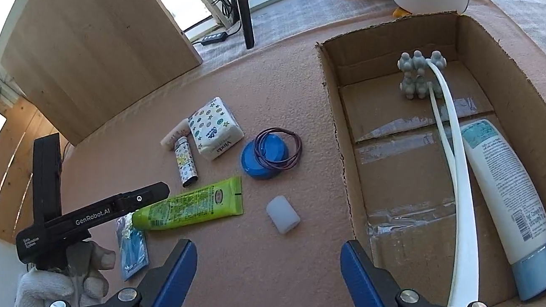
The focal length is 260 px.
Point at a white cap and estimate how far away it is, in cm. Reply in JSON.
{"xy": [283, 214], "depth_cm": 22.5}
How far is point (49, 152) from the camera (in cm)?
17.7
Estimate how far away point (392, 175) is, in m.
0.200
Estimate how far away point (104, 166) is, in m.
0.473
